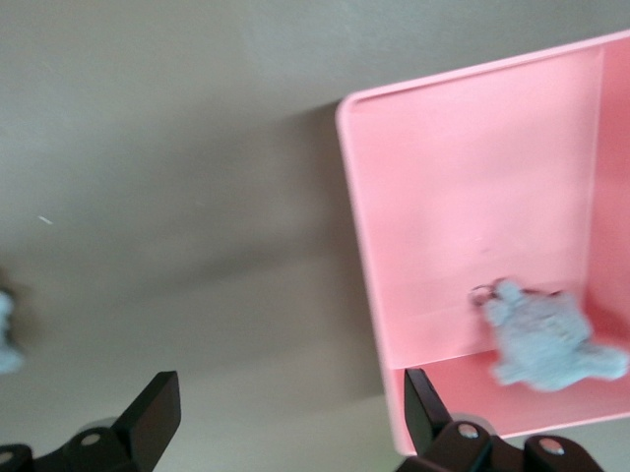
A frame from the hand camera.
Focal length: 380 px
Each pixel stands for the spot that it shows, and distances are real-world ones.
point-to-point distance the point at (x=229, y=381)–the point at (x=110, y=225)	213 mm
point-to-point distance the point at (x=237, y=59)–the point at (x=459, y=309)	323 mm
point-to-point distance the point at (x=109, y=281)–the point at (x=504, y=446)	374 mm
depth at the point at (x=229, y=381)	431 mm
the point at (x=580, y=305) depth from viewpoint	413 mm
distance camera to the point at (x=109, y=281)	375 mm
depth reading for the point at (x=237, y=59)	301 mm
